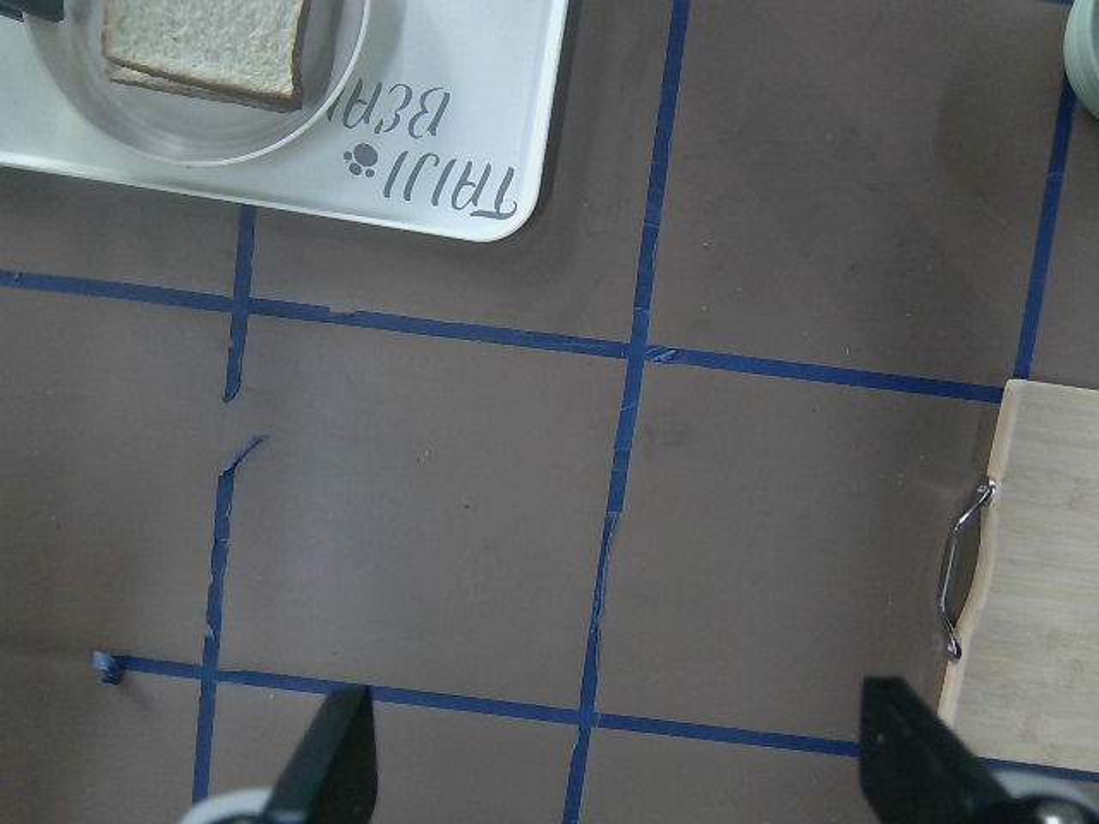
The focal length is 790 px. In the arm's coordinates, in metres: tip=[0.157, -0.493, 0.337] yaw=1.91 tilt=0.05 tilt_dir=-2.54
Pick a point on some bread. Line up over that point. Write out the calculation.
Bread: pixel (224, 50)
Spot straight below the gripper: (581, 479)
Error right in the picture: about -0.192 m
Error up in the picture: about 0.247 m
Picture right, in the arm's axes = (cos(yaw), sin(yaw)) = (cos(1.91), sin(1.91)) = (-0.333, 0.943)
Picture up, in the arm's axes = (-sin(yaw), cos(yaw)) = (-0.943, -0.333)
Move = error right * picture right + error up * picture up = -0.192 * (-0.333, 0.943) + 0.247 * (-0.943, -0.333) = (-0.169, -0.263) m
Goal = tip + move = (0.157, -0.493) + (-0.169, -0.263) = (-0.012, -0.756) m
Length of the move = sqrt((-0.169)^2 + (-0.263)^2) = 0.313 m
Lined up already (within 0.02 m)? 0.313 >= 0.02, so no
